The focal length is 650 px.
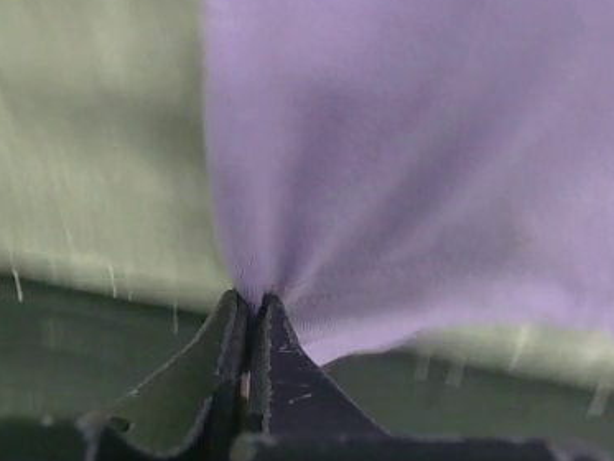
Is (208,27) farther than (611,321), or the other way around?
(611,321)

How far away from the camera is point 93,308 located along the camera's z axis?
0.558ft

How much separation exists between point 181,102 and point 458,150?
60 mm

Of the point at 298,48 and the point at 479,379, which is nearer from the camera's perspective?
the point at 298,48

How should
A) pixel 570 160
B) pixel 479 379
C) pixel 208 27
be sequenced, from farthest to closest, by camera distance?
pixel 479 379 → pixel 570 160 → pixel 208 27

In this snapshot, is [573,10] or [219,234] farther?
[219,234]

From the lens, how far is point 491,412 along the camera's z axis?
8.27 inches

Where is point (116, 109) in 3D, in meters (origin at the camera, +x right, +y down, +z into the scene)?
(-0.039, -0.025, 0.132)

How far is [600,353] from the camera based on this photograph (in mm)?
197

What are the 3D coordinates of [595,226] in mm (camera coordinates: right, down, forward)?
(69, -1, 157)

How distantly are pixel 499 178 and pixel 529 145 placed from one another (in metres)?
0.010

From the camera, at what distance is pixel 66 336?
0.580ft

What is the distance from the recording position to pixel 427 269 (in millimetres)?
164

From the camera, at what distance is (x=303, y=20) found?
12.1 cm

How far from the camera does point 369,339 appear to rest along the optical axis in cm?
17.8

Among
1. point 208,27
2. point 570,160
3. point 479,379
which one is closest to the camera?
point 208,27

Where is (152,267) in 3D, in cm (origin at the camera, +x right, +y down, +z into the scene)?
(-4.0, 0.9, 16.4)

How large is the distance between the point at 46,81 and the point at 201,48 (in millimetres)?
32

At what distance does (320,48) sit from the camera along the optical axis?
125mm

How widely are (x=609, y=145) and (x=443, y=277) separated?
1.95 inches

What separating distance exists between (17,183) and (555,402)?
0.563 ft

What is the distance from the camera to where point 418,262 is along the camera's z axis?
16.3 centimetres

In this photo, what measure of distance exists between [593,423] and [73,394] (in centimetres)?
16.8
